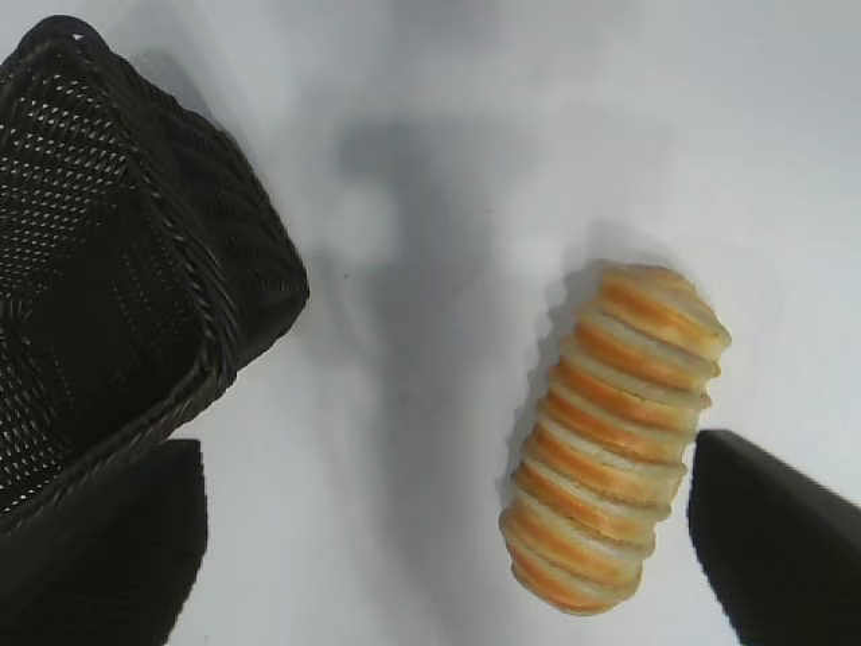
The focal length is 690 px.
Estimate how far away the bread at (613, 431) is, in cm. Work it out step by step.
True size ≈ 13.9 cm
Edge pixels: (550, 604), (672, 271)
Size in the image = √((672 − 550)² + (604 − 271)²) = 355 px
Depth = focal length × true size ÷ size in the image = 690 × 13.9 ÷ 355 = 27.0 cm
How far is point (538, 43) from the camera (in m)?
0.32
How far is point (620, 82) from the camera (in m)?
0.30
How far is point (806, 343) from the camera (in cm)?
26.9
